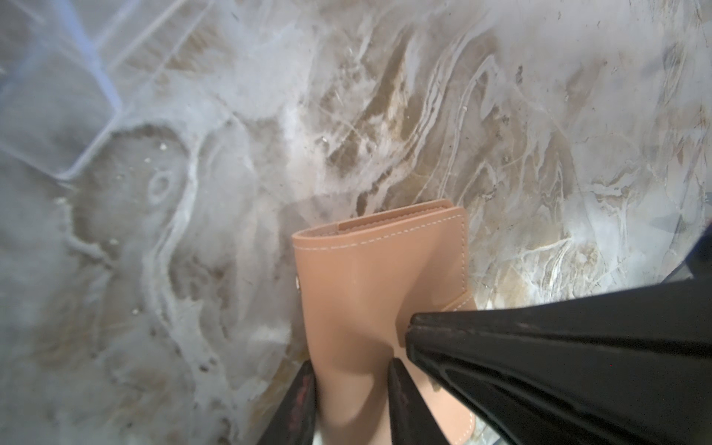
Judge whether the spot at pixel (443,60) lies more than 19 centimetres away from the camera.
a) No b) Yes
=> a
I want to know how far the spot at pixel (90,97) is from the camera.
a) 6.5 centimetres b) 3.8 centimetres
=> a
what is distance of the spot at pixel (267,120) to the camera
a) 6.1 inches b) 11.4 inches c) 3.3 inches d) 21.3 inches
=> c
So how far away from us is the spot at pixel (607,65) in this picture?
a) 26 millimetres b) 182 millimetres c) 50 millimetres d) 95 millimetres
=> b
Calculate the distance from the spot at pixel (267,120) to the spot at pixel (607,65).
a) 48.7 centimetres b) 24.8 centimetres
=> b
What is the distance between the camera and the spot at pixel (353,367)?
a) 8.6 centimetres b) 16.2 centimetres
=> a
